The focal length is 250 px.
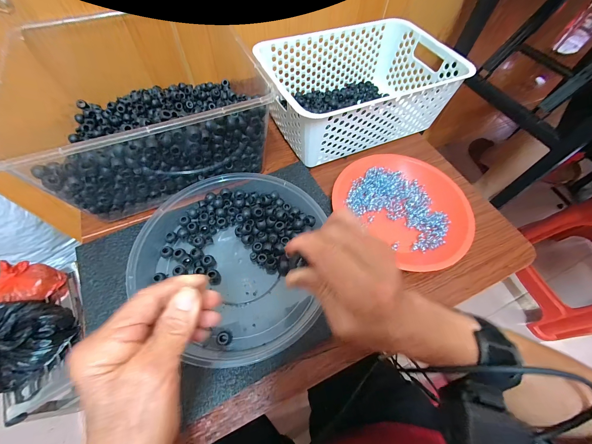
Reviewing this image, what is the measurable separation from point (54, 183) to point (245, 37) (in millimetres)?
420

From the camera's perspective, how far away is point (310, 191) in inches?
15.34

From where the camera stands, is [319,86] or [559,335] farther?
[559,335]

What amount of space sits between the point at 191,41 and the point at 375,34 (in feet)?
1.131

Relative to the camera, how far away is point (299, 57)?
445 mm

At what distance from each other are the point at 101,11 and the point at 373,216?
1.715 feet

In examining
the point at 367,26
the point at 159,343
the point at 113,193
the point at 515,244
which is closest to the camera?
the point at 159,343

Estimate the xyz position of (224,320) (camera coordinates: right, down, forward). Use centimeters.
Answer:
(-8.1, 11.2, 28.5)

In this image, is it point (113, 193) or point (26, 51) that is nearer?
point (113, 193)

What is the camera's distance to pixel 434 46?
42.9 centimetres

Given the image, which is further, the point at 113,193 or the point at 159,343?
the point at 113,193

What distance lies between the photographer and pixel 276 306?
29.7 cm

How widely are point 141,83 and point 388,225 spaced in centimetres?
52.5

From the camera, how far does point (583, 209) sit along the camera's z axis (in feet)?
2.079

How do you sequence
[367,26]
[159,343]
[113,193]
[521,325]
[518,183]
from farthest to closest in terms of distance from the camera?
[521,325] > [518,183] > [367,26] > [113,193] > [159,343]

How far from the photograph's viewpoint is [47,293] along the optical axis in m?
0.583

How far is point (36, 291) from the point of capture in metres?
0.572

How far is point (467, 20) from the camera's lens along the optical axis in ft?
1.960

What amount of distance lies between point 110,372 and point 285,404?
0.363m

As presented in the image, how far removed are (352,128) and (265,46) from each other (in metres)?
0.203

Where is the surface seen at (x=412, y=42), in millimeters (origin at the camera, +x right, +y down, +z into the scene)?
(216, -332, 462)

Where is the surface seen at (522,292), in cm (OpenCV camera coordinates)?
(77.6, 24.3, 85.5)

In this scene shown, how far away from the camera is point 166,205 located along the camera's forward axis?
0.323 metres
